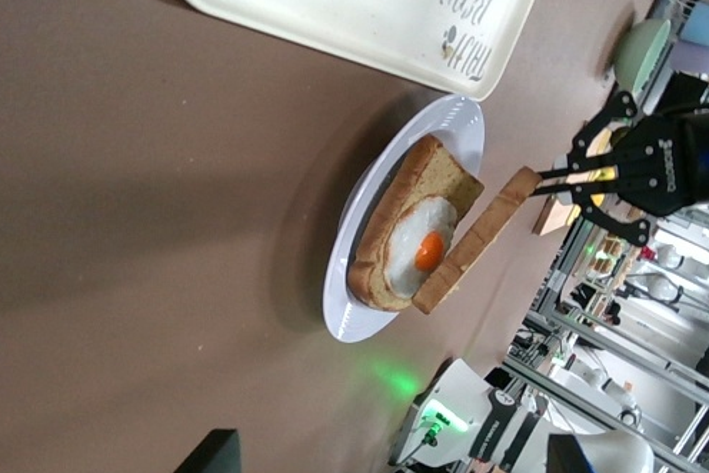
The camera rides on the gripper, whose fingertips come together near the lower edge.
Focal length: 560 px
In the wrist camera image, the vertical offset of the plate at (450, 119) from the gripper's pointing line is 14.4cm up.
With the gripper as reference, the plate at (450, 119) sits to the right.
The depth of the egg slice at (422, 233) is 44.4cm.
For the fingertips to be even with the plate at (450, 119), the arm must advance 27.0cm.
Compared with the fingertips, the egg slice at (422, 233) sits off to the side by 0.4cm right.
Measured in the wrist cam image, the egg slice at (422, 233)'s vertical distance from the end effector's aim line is 5.7cm up.
